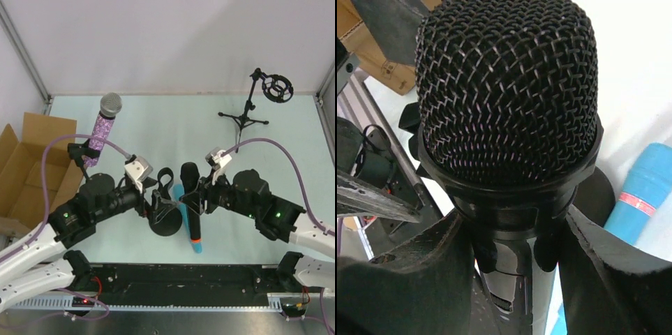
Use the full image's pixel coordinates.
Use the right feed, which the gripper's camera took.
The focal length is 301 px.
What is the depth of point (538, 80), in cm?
6.5
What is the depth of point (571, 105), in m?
0.07
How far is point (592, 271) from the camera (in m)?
0.07
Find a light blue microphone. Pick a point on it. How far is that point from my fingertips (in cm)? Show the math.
Where the fingertips would meet: at (516, 203), depth ~ 14.9 cm
Light blue microphone: at (645, 188), depth ~ 29.3 cm
Ahead = object depth - fingertip depth = 29.3 - 14.9 = 14.4 cm
Right of the fingertips ~ 12.5 cm
Down from the fingertips ~ 0.3 cm
Distance = sqrt(ahead**2 + right**2 + down**2) = sqrt(14.4**2 + 12.5**2 + 0.3**2) = 19.1 cm
